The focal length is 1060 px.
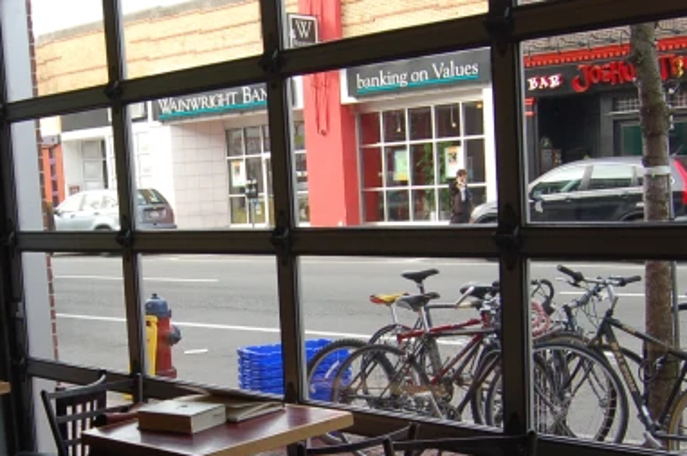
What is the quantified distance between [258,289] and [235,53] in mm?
872

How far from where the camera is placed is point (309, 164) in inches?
147

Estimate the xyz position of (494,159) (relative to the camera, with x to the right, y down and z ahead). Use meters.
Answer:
(0.44, -0.20, 3.19)

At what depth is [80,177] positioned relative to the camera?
4.69 metres

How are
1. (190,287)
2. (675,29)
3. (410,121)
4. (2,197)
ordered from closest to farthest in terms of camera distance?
(675,29), (410,121), (190,287), (2,197)

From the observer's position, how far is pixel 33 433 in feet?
16.7

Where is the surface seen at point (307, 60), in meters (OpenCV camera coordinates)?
(-0.13, -0.56, 3.65)

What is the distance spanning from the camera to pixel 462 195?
3.29 metres

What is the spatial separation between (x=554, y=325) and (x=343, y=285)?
781mm

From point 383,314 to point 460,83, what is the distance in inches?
38.8

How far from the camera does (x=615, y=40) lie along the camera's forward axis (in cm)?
293

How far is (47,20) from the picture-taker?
482cm

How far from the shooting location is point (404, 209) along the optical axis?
3.44 m

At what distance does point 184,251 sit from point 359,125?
0.99m

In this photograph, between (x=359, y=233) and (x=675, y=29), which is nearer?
(x=675, y=29)

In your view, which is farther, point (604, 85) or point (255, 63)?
point (255, 63)

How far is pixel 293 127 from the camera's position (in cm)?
375

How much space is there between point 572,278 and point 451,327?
764mm

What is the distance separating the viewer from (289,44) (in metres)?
3.71

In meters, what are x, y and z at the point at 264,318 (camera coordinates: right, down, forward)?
(-0.29, 0.33, 3.93)

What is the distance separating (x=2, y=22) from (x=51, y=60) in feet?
1.36

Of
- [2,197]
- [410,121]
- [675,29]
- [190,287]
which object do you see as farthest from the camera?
[2,197]
